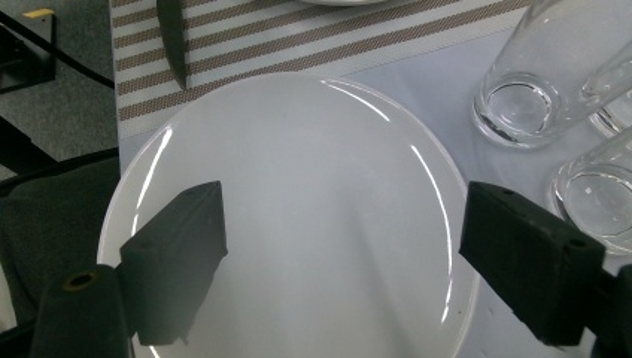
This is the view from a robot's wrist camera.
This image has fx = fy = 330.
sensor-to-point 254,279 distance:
0.18 metres
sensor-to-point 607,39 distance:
0.13 metres
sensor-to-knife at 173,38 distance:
0.25 metres
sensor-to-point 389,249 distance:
0.18 metres
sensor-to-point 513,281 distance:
0.08 metres
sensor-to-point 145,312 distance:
0.07 metres
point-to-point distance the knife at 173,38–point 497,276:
0.27 metres
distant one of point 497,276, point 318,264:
Point 318,264
